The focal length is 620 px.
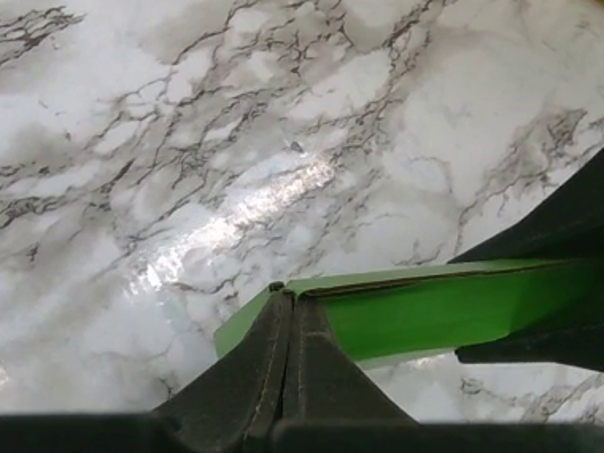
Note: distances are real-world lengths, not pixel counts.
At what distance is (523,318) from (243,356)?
10.6 centimetres

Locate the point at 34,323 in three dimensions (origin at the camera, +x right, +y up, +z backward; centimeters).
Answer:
(-10.8, -3.9, -25.3)

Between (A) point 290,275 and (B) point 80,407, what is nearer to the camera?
(B) point 80,407

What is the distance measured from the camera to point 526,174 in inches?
14.42

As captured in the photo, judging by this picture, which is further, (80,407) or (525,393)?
(525,393)

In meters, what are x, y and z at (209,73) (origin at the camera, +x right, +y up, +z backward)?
(-0.046, 0.075, -0.309)

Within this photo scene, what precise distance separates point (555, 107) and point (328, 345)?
0.337 m

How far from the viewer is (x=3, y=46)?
27.7 cm

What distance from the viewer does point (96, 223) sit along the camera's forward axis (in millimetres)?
271

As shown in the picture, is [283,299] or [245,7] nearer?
[283,299]

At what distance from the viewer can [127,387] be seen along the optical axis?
0.258 meters

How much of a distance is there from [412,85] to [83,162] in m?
0.184

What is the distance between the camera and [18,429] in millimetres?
34

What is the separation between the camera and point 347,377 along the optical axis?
9.2 cm

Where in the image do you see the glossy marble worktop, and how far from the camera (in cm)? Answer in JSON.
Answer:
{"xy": [256, 201], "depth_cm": 30.1}

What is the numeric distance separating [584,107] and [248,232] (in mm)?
247

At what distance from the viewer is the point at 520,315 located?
177mm

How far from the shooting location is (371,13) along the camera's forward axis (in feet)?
1.169
